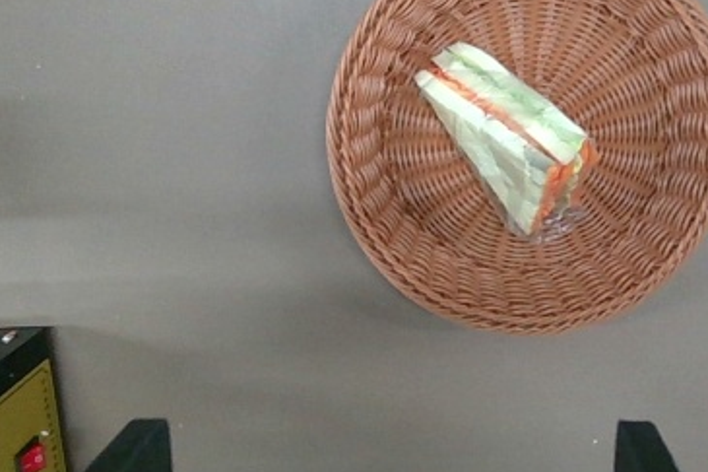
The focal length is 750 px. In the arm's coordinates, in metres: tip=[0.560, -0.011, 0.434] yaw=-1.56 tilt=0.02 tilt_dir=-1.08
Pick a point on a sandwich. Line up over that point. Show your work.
Sandwich: pixel (501, 133)
Spot straight below the gripper: (427, 172)
Gap right in the picture ≈ 0.049 m
Gap up in the picture ≈ 0.038 m
Picture right, in the arm's axes = (cos(yaw), sin(yaw)) = (cos(-1.56), sin(-1.56)) = (0.011, -1.000)
Picture up, in the arm's axes = (-sin(yaw), cos(yaw)) = (1.000, 0.011)
Move = gap right × picture right + gap up × picture up = 0.049 × (0.011, -1.000) + 0.038 × (1.000, 0.011) = (0.039, -0.049) m
New position = tip + move = (0.560, -0.011) + (0.039, -0.049) = (0.599, -0.060) m
Length of the move = √(0.039² + (-0.049)²) = 0.063 m
Lined up before the move (within 0.02 m)? 0.063 ≥ 0.02, so no
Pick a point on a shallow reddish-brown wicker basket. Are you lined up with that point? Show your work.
Shallow reddish-brown wicker basket: pixel (392, 239)
Spot straight below the gripper: (427, 172)
Gap right in the picture ≈ -0.026 m
Gap up in the picture ≈ -0.046 m
Picture right, in the arm's axes = (cos(yaw), sin(yaw)) = (cos(-1.56), sin(-1.56)) = (0.011, -1.000)
Picture up, in the arm's axes = (-sin(yaw), cos(yaw)) = (1.000, 0.011)
Move = gap right × picture right + gap up × picture up = -0.026 × (0.011, -1.000) + (-0.046) × (1.000, 0.011) = (-0.046, 0.025) m
New position = tip + move = (0.560, -0.011) + (-0.046, 0.025) = (0.514, 0.014) m
Length of the move = √((-0.046)² + 0.025²) = 0.052 m
Lined up (within 0.02 m)? 0.052 ≥ 0.02, so no
